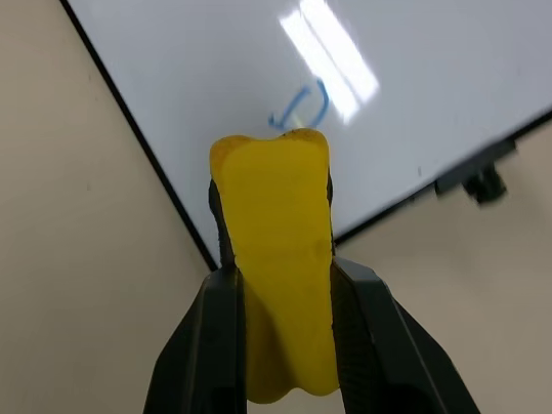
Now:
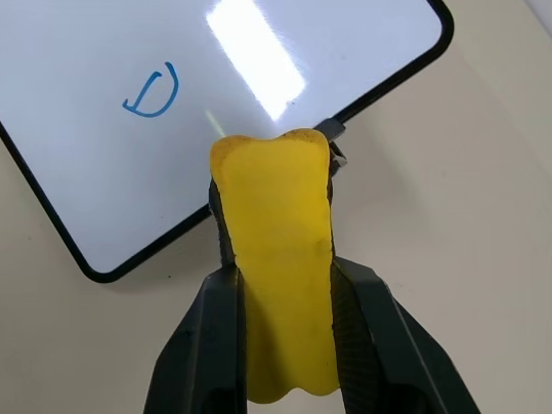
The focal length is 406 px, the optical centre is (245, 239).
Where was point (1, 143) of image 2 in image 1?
[143, 156]
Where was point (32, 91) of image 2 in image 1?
[177, 106]
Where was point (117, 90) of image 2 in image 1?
[263, 104]
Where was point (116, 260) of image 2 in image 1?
hidden
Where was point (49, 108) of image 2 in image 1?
[194, 122]
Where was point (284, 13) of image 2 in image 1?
[453, 26]
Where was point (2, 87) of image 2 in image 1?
[148, 102]
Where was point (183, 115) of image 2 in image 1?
[332, 132]
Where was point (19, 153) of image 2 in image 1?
[162, 166]
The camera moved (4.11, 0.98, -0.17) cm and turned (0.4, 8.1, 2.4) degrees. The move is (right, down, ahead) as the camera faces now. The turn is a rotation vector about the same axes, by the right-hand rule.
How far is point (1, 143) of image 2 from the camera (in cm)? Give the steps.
Same point in image 1: (143, 156)
Lens distortion: small
Without the rotation = (143, 156) rotated by (-0.4, -8.1, -2.4) degrees = (76, 161)
Parallax in x = 76 − 1 = 75 px
Pixels from centre = 76 − 245 = -169 px
Depth = (focal length × move right − pixels from centre × move ahead) ÷ parallax = (406 × 4.11 − (-169) × (-0.17)) ÷ 75 = (1668.66 − 28.73) ÷ 75 = 1639.93 ÷ 75 = 21.9 cm
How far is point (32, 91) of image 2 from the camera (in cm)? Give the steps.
Same point in image 1: (177, 106)
Lens distortion: small
Without the rotation = (177, 106) rotated by (-0.4, -8.1, -2.4) degrees = (111, 109)
Parallax in x = 111 − 32 = 79 px
Pixels from centre = 111 − 245 = -134 px
Depth = (focal length × move right − pixels from centre × move ahead) ÷ parallax = (406 × 4.11 − (-134) × (-0.17)) ÷ 79 = (1668.66 − 22.78) ÷ 79 = 1645.88 ÷ 79 = 20.8 cm
